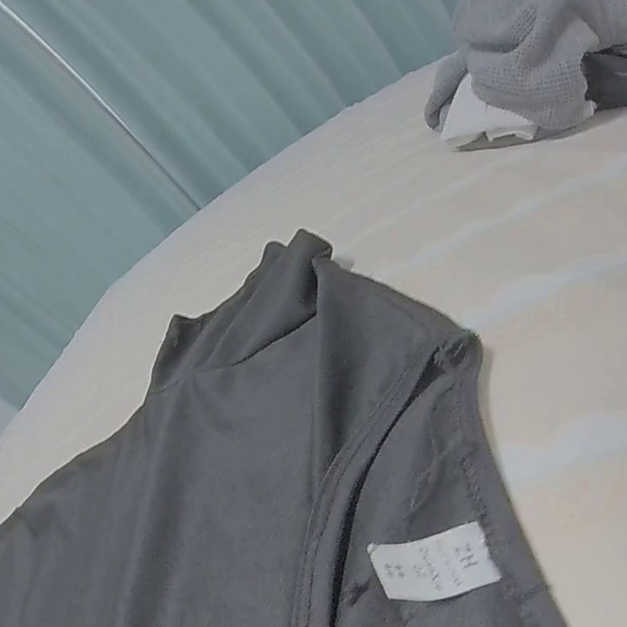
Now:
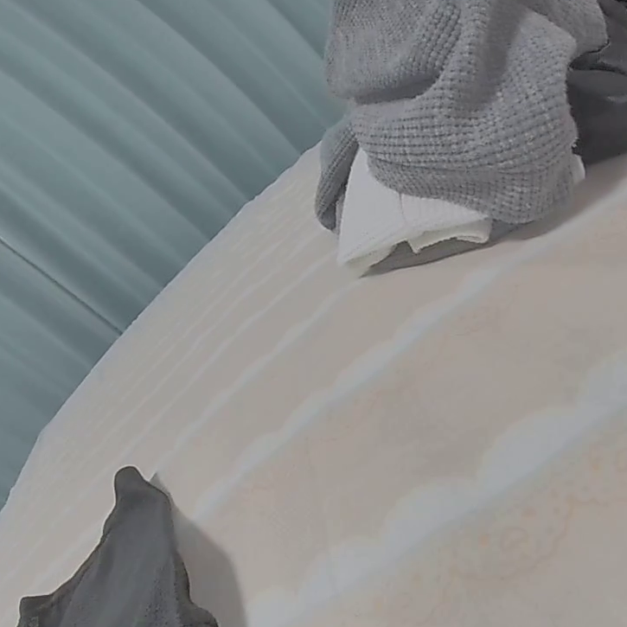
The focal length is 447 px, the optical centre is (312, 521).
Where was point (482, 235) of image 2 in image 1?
[529, 134]
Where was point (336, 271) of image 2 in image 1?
[437, 146]
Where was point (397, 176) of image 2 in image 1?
[487, 94]
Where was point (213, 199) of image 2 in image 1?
[310, 97]
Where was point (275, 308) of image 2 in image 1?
[387, 168]
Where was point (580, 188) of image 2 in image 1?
[591, 118]
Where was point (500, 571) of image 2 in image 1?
[507, 237]
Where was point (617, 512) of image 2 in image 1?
[557, 218]
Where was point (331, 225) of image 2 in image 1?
[434, 122]
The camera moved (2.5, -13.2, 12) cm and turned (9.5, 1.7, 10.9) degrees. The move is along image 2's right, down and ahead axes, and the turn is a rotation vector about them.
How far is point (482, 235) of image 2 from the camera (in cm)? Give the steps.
In image 1: (529, 134)
Lens distortion: too large to triangulate
Estimated depth ≈ 14.9 cm
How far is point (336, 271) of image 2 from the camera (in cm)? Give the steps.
In image 1: (437, 146)
Lens distortion: too large to triangulate
Estimated depth ≈ 23.8 cm
